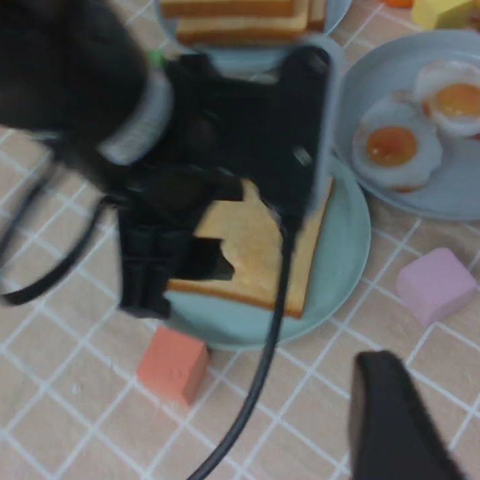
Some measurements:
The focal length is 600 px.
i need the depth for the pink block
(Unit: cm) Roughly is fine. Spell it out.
forty centimetres
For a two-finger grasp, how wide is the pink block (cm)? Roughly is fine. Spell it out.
five centimetres
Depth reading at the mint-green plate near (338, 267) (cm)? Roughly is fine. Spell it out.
forty-four centimetres
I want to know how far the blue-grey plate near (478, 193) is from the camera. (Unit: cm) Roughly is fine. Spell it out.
forty-six centimetres
